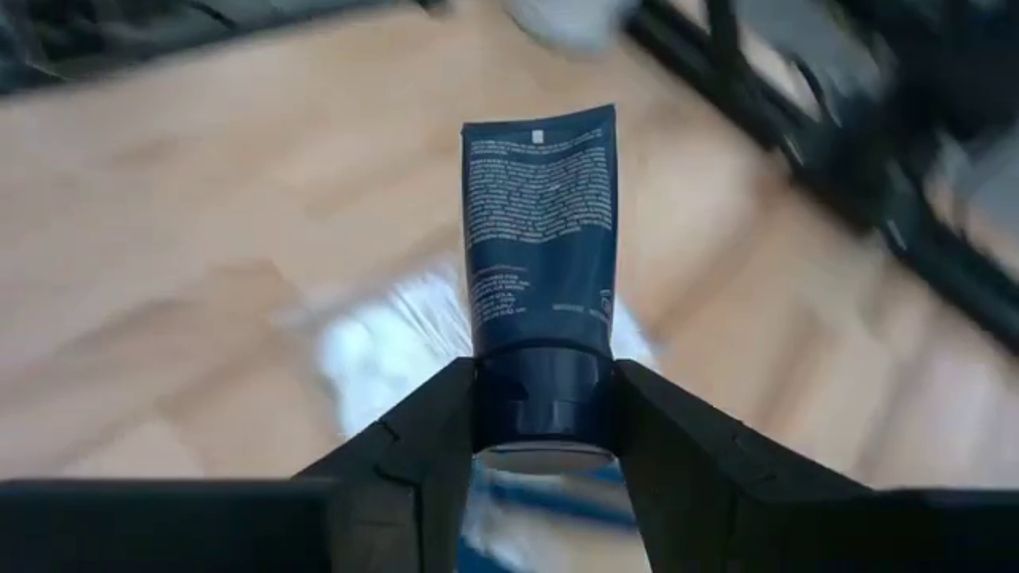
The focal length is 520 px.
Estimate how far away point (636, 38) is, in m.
0.472
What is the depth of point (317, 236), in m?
0.277
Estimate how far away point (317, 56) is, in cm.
34.9
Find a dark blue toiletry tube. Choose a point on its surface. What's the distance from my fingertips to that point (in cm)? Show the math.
Where the fingertips would meet: pixel (555, 370), depth ≈ 10.9 cm
Dark blue toiletry tube: pixel (538, 239), depth ≈ 10.5 cm
Ahead = object depth - fingertip depth = 10.5 - 10.9 = -0.4 cm
Right of the fingertips ≈ -0.4 cm
Down from the fingertips ≈ -2.7 cm
Distance = √(ahead² + right² + down²) = √((-0.4)² + (-0.4)² + (-2.7)²) = 2.8 cm
